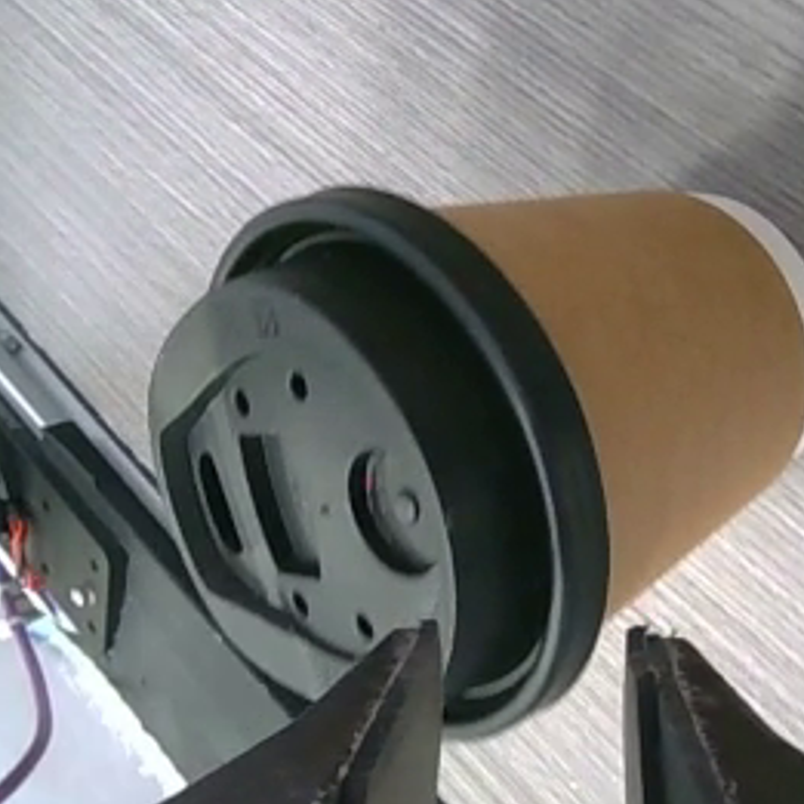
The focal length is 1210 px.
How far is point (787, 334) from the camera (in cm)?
21.2
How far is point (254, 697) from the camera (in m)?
0.457
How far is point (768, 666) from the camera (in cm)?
27.0
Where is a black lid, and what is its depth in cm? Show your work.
Location: (361, 405)
Edge pixels: (290, 204), (466, 733)
Size in the image = √((466 − 290)² + (733 − 204)²) = 558 px
Physical size ≈ 8.2 cm
Depth = focal length × physical size / size in the image = 1210 × 8.2 / 558 = 17.8 cm
